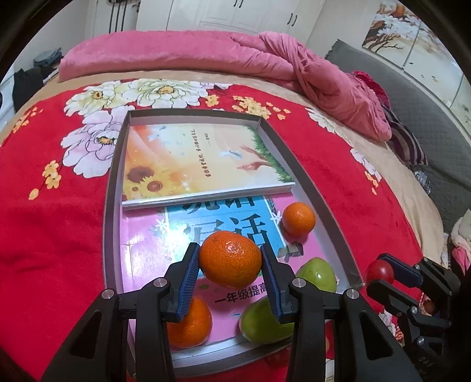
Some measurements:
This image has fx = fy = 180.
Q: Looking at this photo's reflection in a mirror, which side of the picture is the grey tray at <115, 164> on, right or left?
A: right
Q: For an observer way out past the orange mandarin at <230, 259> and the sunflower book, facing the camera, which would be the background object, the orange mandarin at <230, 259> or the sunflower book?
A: the orange mandarin
